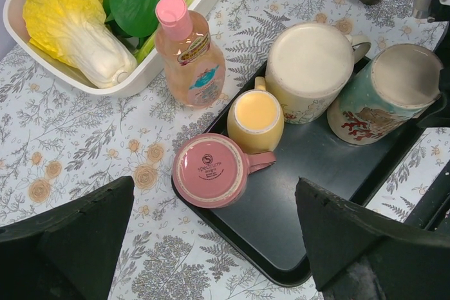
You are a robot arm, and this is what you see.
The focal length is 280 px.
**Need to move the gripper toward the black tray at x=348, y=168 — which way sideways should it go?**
right

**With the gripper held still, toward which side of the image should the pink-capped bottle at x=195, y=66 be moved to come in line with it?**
right

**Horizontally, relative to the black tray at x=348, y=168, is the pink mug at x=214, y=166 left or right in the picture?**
left

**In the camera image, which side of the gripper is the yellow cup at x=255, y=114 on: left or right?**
right

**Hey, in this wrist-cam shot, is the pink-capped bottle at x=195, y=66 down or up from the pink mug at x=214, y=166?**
up

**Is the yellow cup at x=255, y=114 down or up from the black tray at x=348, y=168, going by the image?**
up

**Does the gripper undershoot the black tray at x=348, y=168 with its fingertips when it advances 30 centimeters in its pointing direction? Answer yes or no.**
no

